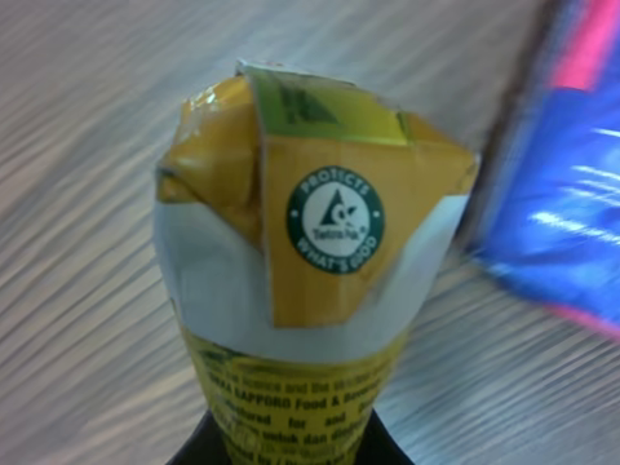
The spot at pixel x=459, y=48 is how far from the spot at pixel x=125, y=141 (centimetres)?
15.6 cm
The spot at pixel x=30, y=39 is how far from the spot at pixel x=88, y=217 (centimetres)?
8.7 cm
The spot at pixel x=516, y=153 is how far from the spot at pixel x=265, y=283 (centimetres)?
16.6 cm
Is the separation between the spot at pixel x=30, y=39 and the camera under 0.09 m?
no
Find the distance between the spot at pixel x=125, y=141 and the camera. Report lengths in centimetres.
19.2 cm
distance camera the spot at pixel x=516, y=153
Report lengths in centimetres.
18.5 cm
